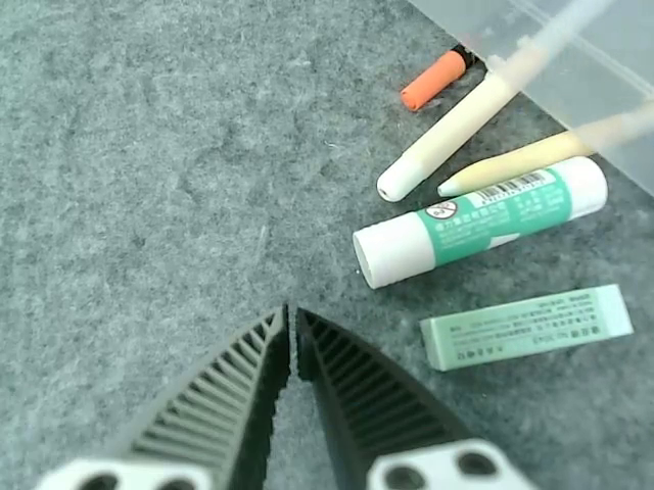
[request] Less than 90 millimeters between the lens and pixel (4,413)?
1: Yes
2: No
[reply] 2
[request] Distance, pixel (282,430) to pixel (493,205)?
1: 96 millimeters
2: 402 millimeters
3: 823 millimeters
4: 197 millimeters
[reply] 1
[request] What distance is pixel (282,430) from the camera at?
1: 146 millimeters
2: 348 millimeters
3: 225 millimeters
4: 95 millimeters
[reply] 1
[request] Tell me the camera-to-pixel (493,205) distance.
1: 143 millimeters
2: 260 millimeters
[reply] 1
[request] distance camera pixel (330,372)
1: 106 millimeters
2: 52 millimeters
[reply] 1
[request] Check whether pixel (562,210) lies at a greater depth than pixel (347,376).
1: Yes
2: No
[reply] 1
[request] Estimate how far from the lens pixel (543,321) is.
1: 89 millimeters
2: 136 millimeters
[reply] 2
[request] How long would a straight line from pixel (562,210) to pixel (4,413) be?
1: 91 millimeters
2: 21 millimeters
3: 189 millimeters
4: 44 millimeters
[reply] 3
